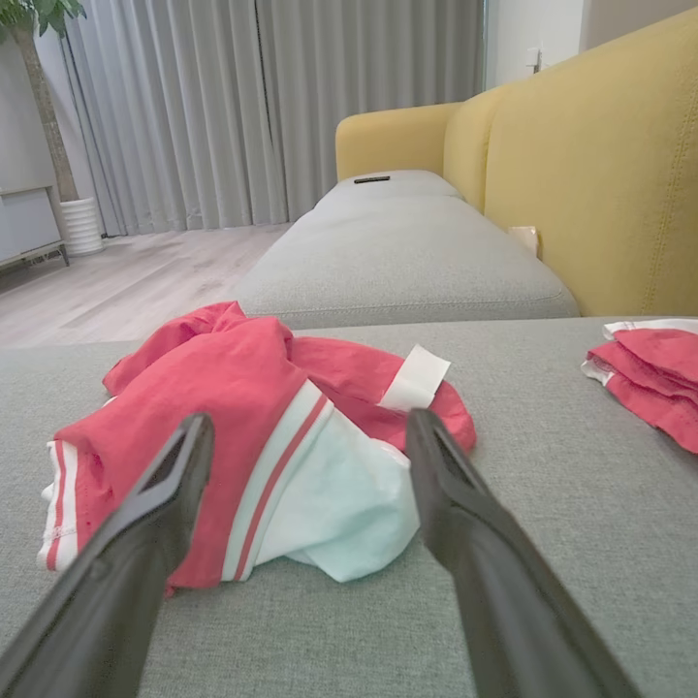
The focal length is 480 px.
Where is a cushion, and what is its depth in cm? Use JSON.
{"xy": [391, 260], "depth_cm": 77.8}
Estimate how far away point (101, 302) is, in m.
2.170
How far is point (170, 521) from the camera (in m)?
0.081
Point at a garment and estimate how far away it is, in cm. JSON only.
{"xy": [308, 497], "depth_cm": 20.6}
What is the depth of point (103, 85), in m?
3.607
